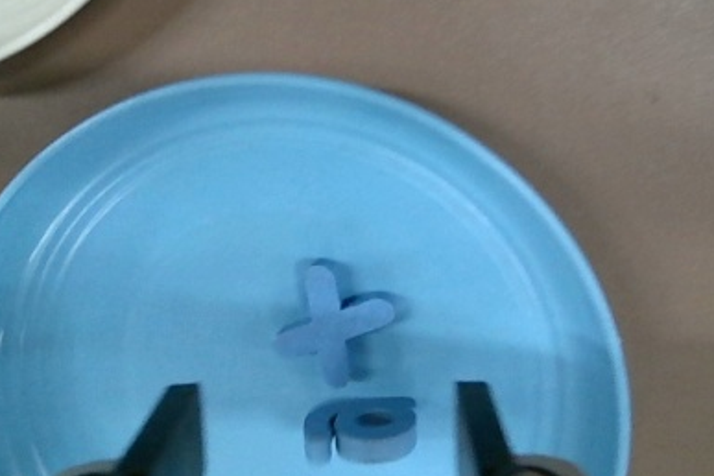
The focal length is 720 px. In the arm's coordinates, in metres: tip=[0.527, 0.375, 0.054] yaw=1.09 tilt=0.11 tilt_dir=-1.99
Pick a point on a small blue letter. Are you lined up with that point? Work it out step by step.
Small blue letter: pixel (362, 428)
Where the gripper would land: (353, 335)
Gap right in the image ≈ 0.003 m
Gap up in the image ≈ -0.027 m
Image right, in the arm's axes = (cos(yaw), sin(yaw)) = (cos(1.09), sin(1.09)) = (0.462, 0.887)
Image up, in the arm's axes = (-sin(yaw), cos(yaw)) = (-0.887, 0.462)
Move = gap right × image right + gap up × image up = 0.003 × (0.462, 0.887) + (-0.027) × (-0.887, 0.462) = (0.025, -0.010) m
Target = tip + move = (0.527, 0.375) + (0.025, -0.010) = (0.552, 0.365) m
Distance to move = √(0.025² + (-0.010)²) = 0.027 m
Lined up (within 0.02 m)? 0.027 ≥ 0.02, so no
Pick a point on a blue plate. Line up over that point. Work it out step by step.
Blue plate: pixel (133, 259)
Where the gripper would land: (353, 335)
Gap right in the image ≈ -0.067 m
Gap up in the image ≈ 0.020 m
Image right, in the arm's axes = (cos(yaw), sin(yaw)) = (cos(1.09), sin(1.09)) = (0.462, 0.887)
Image up, in the arm's axes = (-sin(yaw), cos(yaw)) = (-0.887, 0.462)
Move = gap right × image right + gap up × image up = -0.067 × (0.462, 0.887) + 0.020 × (-0.887, 0.462) = (-0.049, -0.050) m
Target = tip + move = (0.527, 0.375) + (-0.049, -0.050) = (0.478, 0.325) m
Distance to move = √((-0.049)² + (-0.050)²) = 0.070 m
Lined up before the move (within 0.02 m)? 0.070 ≥ 0.02, so no
